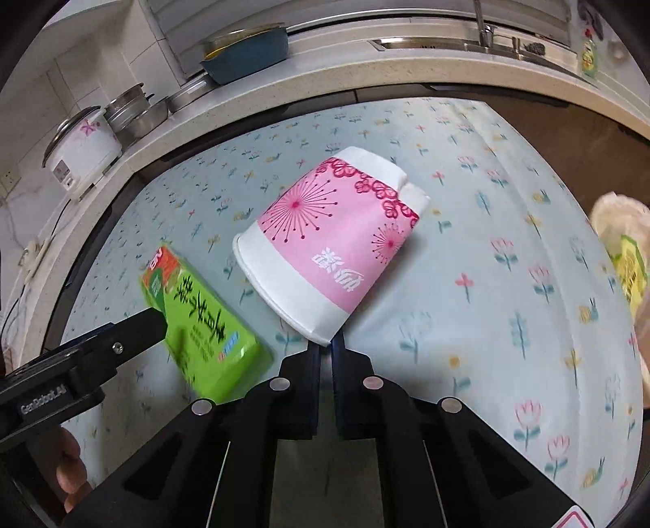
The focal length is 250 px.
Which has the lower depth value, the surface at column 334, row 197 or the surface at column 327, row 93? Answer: The surface at column 334, row 197 sits closer.
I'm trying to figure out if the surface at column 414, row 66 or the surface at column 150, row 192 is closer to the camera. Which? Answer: That's the surface at column 414, row 66.
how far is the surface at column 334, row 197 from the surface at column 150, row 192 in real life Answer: About 45.4 cm apart.
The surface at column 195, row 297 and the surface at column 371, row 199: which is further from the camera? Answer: The surface at column 195, row 297 is the farther one.
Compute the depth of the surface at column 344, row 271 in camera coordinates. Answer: Estimated at 10.4 cm.
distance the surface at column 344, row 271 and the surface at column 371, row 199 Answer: 3.4 cm
